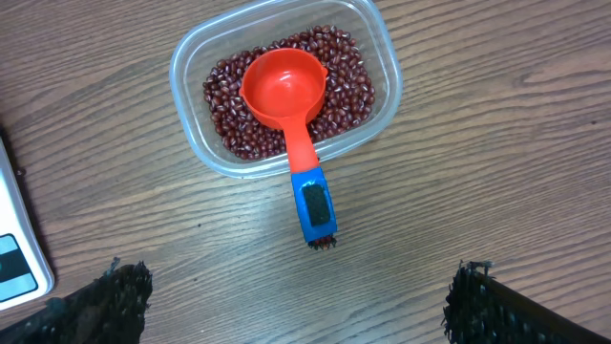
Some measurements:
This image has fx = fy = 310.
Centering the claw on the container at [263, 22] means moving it 3 centimeters to the left and 8 centimeters up.
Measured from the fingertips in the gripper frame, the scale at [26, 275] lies 24 centimeters to the left, 13 centimeters down and 13 centimeters forward.
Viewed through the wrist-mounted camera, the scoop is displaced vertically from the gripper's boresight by 4 centimeters up.
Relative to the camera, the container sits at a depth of 23 centimeters.
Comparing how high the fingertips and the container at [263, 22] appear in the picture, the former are lower.
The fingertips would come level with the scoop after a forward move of 19 centimeters.
